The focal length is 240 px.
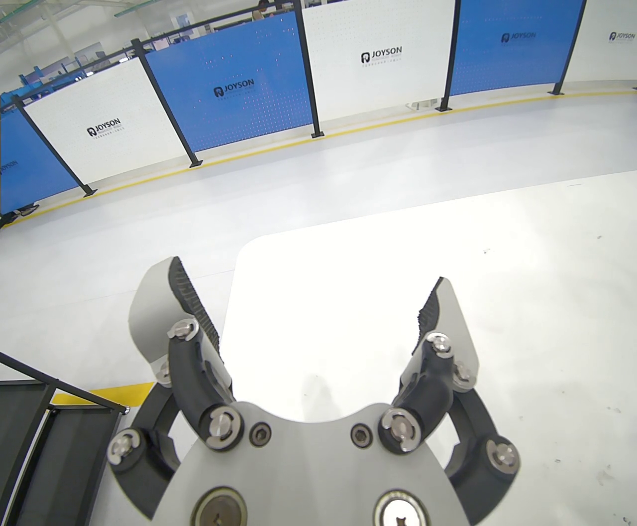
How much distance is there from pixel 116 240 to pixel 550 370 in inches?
96.16

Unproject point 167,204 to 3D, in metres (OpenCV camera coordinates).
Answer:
(-1.267, -0.570, 2.075)

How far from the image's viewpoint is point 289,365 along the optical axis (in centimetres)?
27.4

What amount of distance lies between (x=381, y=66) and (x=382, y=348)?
2895 millimetres

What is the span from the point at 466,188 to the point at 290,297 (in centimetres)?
170.3

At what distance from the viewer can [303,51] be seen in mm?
2030

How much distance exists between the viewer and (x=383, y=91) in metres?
2.371

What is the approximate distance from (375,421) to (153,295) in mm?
91

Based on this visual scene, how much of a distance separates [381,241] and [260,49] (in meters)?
2.522

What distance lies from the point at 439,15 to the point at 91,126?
11.299 ft

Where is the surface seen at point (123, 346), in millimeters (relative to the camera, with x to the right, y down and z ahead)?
(-968, 399, 1188)

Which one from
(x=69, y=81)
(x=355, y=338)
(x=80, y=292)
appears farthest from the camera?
(x=69, y=81)

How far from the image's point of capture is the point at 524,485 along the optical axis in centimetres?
17.0

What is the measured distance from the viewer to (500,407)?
0.695 ft

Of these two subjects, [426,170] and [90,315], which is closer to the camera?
[90,315]

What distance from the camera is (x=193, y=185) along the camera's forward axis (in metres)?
2.235

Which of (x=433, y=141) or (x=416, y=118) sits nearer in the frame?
(x=433, y=141)

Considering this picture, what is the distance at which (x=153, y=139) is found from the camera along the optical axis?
7.662ft

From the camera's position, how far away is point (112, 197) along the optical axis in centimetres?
242.9

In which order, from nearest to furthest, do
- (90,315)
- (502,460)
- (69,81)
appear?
(502,460) < (90,315) < (69,81)

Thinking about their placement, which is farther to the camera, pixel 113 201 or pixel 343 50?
pixel 113 201

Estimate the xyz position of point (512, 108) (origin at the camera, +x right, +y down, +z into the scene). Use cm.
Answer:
(209.9, -166.0, 228.3)

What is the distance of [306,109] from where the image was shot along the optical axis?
235.5 centimetres
